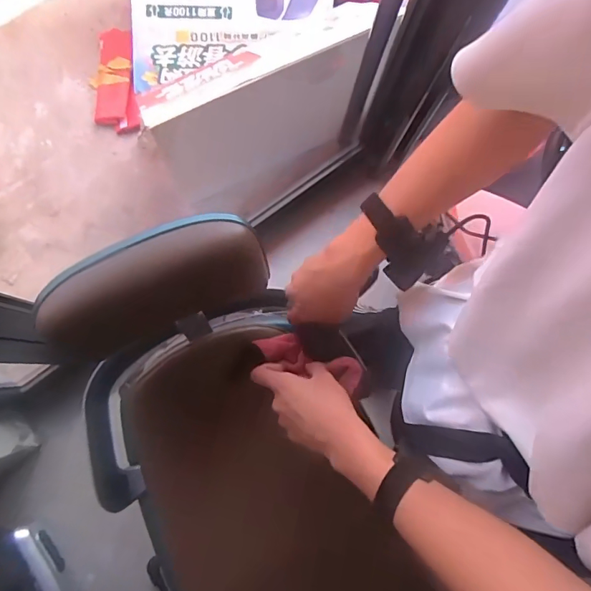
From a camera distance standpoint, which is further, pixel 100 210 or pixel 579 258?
pixel 100 210

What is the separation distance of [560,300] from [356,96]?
129.0cm

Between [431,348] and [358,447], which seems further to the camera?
[431,348]

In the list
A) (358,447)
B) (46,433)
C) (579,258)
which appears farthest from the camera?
(46,433)

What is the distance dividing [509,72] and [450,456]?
0.35m

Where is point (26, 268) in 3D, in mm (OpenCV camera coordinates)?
(-937, -93, 1474)

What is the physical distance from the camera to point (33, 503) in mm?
1305

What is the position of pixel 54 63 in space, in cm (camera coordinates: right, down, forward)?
(-97.1, -93.7, 166.6)

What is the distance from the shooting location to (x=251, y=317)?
2.255ft

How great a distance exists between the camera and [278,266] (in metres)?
1.54

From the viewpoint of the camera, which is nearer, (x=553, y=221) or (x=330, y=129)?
(x=553, y=221)

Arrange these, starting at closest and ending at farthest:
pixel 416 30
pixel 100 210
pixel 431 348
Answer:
pixel 431 348 → pixel 416 30 → pixel 100 210

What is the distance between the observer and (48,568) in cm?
101.5

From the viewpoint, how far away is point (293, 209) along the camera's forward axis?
150.8cm

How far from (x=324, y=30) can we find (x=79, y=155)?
0.97m

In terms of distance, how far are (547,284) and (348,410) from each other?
9.53 inches

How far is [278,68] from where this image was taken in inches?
48.45

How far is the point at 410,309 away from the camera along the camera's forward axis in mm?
511

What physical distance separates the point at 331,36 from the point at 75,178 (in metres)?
1.02

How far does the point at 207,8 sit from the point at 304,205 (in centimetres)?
82.3

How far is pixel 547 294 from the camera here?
300mm

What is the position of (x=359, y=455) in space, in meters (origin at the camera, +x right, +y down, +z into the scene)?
(0.060, 0.153, 0.436)

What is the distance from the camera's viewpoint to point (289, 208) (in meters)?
1.50
